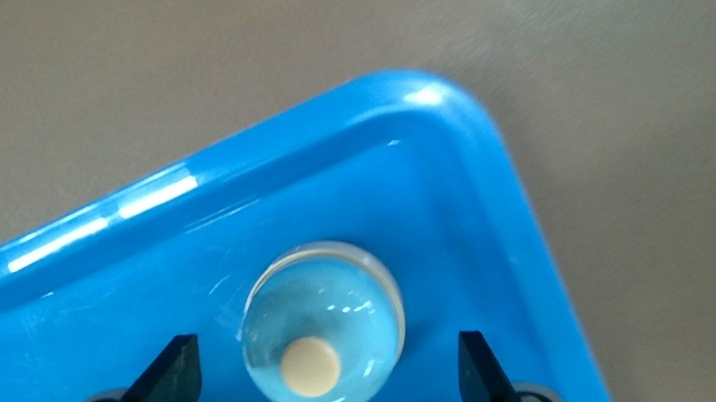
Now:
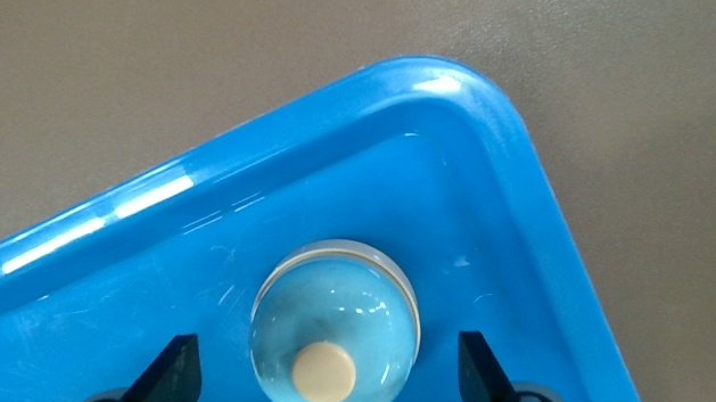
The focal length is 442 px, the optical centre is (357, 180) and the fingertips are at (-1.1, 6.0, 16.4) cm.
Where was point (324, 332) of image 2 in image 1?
[312, 329]
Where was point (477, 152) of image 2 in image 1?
[457, 160]
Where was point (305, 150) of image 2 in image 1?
[297, 157]
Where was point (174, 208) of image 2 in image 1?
[176, 210]
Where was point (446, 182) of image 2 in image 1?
[430, 188]
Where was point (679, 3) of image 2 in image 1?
[651, 20]
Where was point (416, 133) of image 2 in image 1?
[400, 142]
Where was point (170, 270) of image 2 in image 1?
[170, 268]
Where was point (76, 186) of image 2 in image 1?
[81, 188]
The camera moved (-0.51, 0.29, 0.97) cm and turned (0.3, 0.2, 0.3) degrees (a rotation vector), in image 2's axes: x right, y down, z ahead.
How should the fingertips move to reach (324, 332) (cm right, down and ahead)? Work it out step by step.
In image 1: (312, 329)
Lens distortion: small
Without the rotation = (312, 329) rotated by (-0.3, -0.2, -0.3) degrees = (311, 332)
Disparity in x = 311 - 324 = -13 px
Pixels from centre = 311 - 357 = -46 px
Depth = (focal length * move right - pixels from centre * move ahead) / disparity = (442 * (-0.51) - (-46) * 0.97) / (-13) = (-225.42 - (-44.62)) / (-13) = -180.8 / (-13) = 13.9 cm
Right of the camera = (x - centre x) * depth / focal length = (324 - 357) * 13.9 / 442 = -1.0 cm
Down from the camera = (y - centre y) * depth / focal length = (332 - 180) * 13.9 / 442 = 4.8 cm
Offset = (right, down, depth) - fingertips = (-1.0, 4.8, 13.9) - (-1.1, 6.0, 16.4) = (0.1, -1.2, -2.5) cm
Would closing now pinch that exact spot? maybe
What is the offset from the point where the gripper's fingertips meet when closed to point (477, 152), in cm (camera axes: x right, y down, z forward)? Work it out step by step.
In image 1: (457, 160)
Lens distortion: small
Without the rotation = (457, 160) rotated by (-0.3, -0.2, -0.3) degrees = (455, 162)
Disparity in x = 455 - 477 = -22 px
Pixels from centre = 455 - 357 = 98 px
Depth = (focal length * move right - pixels from centre * move ahead) / disparity = (442 * (-0.51) - 98 * 0.97) / (-22) = (-225.42 - 95.06) / (-22) = -320.48 / (-22) = 14.6 cm
Right of the camera = (x - centre x) * depth / focal length = (477 - 357) * 14.6 / 442 = 4.0 cm
Down from the camera = (y - centre y) * depth / focal length = (152 - 180) * 14.6 / 442 = -0.9 cm
Offset = (right, down, depth) - fingertips = (4.0, -0.9, 14.6) - (-1.1, 6.0, 16.4) = (5.1, -6.9, -1.8) cm
Would closing now pinch that exact spot? no
